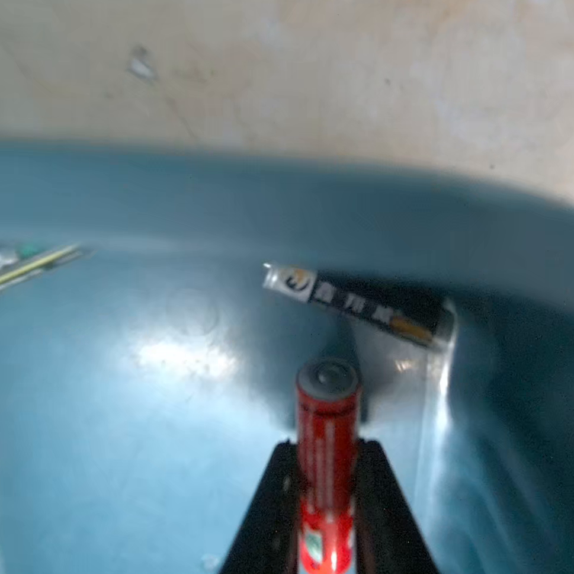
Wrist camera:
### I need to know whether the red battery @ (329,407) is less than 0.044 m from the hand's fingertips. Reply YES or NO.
YES

